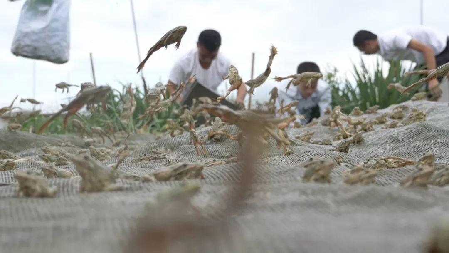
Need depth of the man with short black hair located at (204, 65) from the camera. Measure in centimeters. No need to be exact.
The range from the camera to the man with short black hair located at (204, 65) is 493 cm.
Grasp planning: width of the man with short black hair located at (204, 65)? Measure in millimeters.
The physical width of the man with short black hair located at (204, 65) comes out to 452 mm.
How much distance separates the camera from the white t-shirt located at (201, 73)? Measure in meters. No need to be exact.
The white t-shirt located at (201, 73) has a depth from the camera of 4.97 m.
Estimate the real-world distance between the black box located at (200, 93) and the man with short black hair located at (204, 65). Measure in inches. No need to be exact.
Going straight from the black box located at (200, 93) to the man with short black hair located at (204, 65) covers 19 in.
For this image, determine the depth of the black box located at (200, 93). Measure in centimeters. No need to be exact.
Looking through the camera, the black box located at (200, 93) is about 448 cm away.
